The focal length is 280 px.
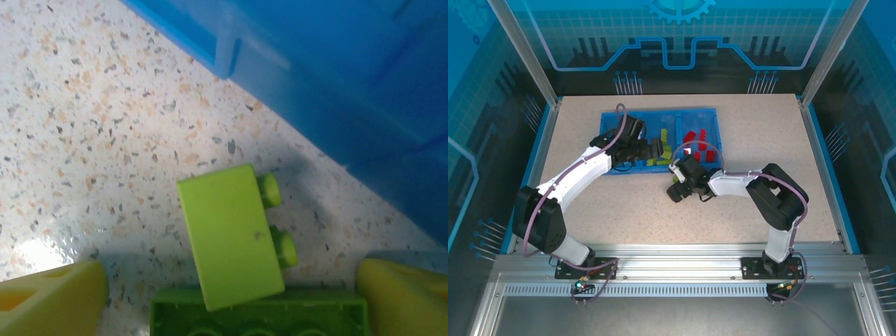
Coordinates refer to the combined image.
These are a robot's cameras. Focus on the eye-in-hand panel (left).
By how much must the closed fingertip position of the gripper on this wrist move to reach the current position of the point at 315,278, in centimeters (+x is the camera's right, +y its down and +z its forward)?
(3.0, 0.2, 0.1)

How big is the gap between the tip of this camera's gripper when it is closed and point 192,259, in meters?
0.01

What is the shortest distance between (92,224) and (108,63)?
6.0 cm

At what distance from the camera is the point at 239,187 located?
0.07 meters

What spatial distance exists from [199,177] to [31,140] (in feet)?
0.24

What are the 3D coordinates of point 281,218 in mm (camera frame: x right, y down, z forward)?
(20, 17, 96)

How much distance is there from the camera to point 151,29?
0.341 ft

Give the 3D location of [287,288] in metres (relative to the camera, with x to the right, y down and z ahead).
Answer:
(0.022, 0.041, 0.094)

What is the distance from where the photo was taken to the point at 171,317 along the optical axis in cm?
8.5

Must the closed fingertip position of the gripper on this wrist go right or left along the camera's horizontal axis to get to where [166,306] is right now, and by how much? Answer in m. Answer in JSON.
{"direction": "left", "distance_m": 0.019}

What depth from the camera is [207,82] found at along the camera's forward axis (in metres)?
0.10

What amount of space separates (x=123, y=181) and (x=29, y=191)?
0.03 metres

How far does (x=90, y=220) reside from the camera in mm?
96

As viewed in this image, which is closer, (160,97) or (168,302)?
(168,302)

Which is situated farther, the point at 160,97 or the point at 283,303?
the point at 160,97

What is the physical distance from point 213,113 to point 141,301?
7.1 cm

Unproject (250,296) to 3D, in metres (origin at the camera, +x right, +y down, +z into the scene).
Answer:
(0.006, 0.029, 0.064)

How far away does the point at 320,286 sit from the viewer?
9.4cm

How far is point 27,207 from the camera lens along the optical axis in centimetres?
9.7

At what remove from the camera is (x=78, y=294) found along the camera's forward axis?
7.7 cm

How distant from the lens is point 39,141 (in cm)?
9.9

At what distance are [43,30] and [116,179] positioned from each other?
6.5 cm

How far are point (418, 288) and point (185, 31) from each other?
0.09 metres
